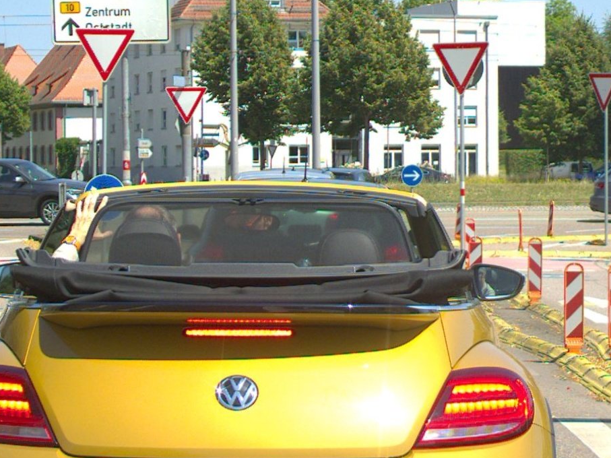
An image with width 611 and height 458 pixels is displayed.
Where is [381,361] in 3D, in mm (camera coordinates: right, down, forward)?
(202, 349, 6141)

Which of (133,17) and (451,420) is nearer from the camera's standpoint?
(451,420)

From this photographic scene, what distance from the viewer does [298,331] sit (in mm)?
5972

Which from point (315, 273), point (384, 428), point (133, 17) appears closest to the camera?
point (384, 428)

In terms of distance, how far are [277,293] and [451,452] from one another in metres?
0.69

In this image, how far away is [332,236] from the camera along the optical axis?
287 inches

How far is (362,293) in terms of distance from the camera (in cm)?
632

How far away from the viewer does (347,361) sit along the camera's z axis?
613 centimetres

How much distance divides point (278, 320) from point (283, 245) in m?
1.11

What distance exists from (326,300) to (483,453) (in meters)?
0.59

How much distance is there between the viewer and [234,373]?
6.06 metres

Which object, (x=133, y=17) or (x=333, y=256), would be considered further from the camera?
(x=133, y=17)

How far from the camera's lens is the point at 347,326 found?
240 inches

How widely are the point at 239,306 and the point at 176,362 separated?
25 cm

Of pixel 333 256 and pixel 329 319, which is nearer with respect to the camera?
pixel 329 319

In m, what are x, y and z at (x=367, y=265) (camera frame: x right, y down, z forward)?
(0.20, 0.11, 7.34)

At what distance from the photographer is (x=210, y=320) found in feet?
20.3

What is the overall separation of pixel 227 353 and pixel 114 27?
30063 mm

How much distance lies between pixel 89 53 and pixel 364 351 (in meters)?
26.4

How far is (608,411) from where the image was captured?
14.4m

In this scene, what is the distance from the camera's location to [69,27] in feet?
116

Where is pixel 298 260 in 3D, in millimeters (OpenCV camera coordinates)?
(-22, 100, 7327)

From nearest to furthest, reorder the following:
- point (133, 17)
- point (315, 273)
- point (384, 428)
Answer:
point (384, 428) < point (315, 273) < point (133, 17)
